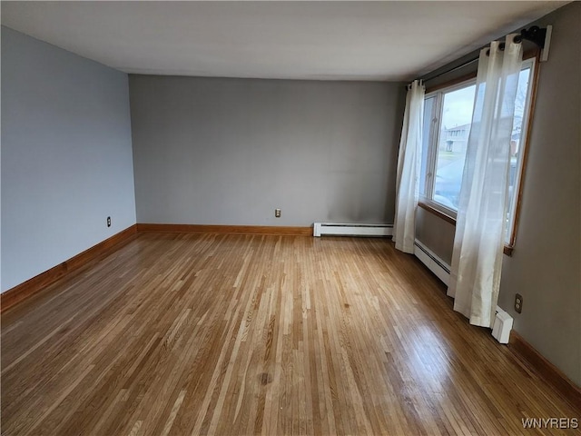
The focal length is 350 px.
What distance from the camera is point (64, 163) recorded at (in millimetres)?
3516

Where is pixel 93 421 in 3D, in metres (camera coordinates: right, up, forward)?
(-0.98, -1.01, 1.76)

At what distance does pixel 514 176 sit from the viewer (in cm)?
251

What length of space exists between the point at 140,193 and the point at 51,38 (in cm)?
243

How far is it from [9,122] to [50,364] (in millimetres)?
1959

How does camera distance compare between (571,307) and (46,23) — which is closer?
(571,307)

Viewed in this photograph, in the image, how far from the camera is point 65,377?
81.3 inches

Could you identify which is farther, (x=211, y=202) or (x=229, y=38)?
(x=211, y=202)

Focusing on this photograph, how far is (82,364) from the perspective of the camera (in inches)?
86.0

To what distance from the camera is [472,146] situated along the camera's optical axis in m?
2.78

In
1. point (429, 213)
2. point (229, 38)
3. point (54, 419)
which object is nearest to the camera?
point (54, 419)

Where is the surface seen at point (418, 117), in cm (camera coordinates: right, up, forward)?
(156, 122, 428)

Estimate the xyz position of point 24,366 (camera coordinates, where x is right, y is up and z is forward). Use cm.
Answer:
(-162, -91, 214)

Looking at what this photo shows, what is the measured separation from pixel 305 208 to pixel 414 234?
1590mm

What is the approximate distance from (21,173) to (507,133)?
381 centimetres

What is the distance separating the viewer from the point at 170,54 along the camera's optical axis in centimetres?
348

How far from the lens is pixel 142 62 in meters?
3.94

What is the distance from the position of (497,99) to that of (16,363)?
3.60 meters

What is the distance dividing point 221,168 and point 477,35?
350 centimetres

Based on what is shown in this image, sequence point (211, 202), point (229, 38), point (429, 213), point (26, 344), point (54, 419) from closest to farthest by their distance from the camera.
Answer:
point (54, 419)
point (26, 344)
point (229, 38)
point (429, 213)
point (211, 202)

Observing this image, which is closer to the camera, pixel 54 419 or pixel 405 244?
pixel 54 419

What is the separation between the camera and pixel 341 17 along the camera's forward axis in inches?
90.5

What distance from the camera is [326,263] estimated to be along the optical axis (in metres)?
4.10
